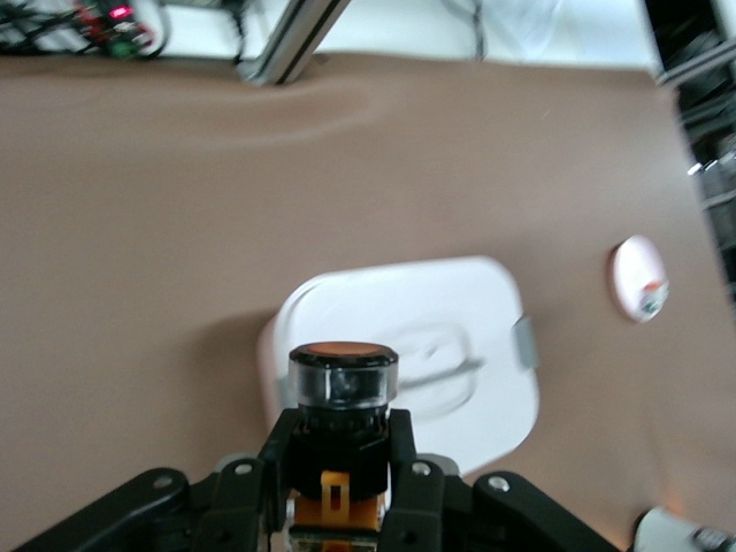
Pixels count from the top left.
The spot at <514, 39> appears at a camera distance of 91.1 cm.
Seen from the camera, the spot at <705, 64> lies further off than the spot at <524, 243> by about 40.3 cm.
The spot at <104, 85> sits 50.0 cm from the camera.
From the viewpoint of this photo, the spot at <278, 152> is 59.9 cm away.
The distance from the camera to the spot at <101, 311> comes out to 46.7 cm.
